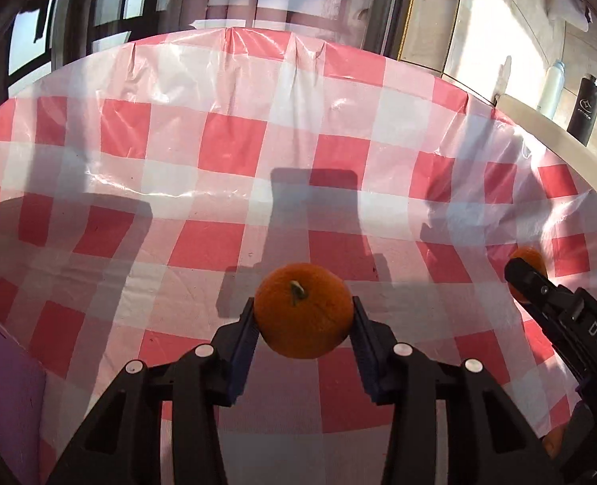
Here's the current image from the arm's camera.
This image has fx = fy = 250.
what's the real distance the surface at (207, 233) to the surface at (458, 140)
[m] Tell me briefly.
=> Around 0.275 meters.
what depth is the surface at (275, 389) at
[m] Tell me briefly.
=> Approximately 0.120 meters.
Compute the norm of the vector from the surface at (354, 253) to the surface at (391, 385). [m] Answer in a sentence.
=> The distance is about 0.152 meters.
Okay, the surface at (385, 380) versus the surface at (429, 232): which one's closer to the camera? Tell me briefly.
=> Should be the surface at (385, 380).
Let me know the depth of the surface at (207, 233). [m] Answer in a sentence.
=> I'd estimate 0.200 meters.
